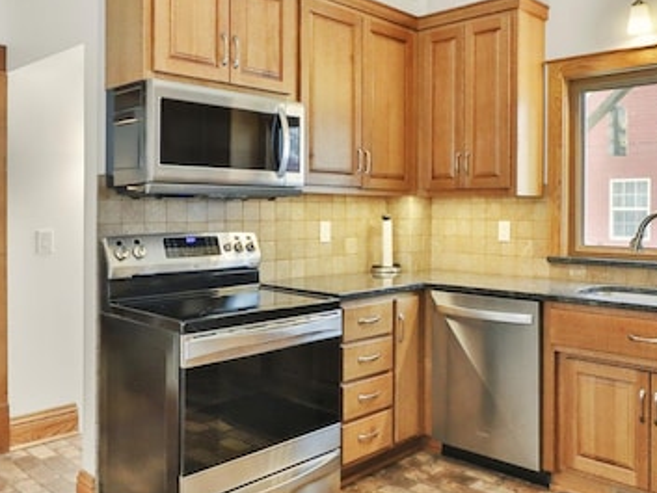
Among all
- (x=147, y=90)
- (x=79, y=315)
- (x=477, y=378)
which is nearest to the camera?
(x=147, y=90)

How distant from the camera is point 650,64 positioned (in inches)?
119

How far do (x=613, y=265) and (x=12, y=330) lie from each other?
121 inches

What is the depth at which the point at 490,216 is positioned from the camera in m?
3.68

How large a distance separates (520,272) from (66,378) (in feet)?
8.47

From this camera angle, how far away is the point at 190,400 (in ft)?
7.48

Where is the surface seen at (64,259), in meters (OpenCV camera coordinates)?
(-1.40, 0.07, 3.72)

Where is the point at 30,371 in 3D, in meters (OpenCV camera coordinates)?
(-1.57, 0.66, 3.72)

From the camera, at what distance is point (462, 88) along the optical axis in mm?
3433

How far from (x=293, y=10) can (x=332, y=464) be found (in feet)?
6.44

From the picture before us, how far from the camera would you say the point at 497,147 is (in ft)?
10.8

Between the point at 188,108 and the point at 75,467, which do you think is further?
the point at 75,467

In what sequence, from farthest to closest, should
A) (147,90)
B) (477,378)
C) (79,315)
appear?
(79,315)
(477,378)
(147,90)

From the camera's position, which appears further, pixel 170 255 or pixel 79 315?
pixel 79 315

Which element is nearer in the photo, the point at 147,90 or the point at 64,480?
the point at 147,90

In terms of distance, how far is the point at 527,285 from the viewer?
3.09 metres

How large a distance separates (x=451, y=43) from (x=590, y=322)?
1649 millimetres

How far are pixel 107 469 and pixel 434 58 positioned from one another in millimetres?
2499

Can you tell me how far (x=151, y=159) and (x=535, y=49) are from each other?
6.61 feet

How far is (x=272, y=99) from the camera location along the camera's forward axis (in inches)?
112

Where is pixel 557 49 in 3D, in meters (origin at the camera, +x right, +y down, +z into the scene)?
(1.19, -1.02, 3.33)

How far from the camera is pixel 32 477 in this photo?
3.23 m

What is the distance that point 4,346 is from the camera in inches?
139
